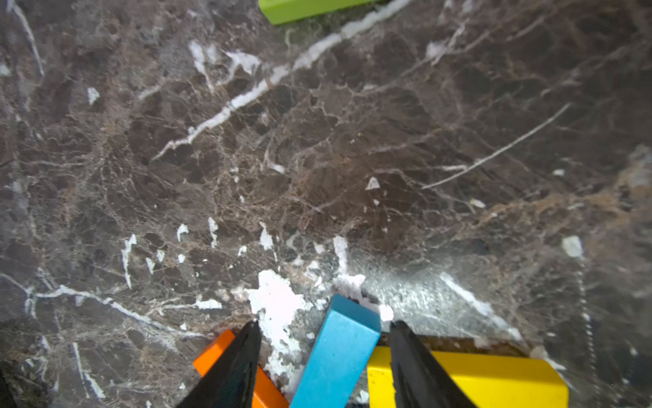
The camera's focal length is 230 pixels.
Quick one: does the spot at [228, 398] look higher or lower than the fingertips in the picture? Lower.
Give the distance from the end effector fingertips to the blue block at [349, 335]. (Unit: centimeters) Roughly 3.1 centimeters.
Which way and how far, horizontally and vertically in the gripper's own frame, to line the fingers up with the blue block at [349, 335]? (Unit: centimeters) Right by 1.3 centimeters; down by 2.3 centimeters.
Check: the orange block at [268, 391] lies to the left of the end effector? Yep.
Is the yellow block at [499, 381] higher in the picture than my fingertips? Nope.
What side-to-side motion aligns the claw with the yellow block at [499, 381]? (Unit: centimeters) Right by 8.4 centimeters.
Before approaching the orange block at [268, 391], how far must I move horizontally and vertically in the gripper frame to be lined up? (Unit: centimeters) Left by 3.8 centimeters; down by 8.6 centimeters.
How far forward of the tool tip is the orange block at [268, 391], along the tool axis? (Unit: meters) Roughly 0.022 meters.
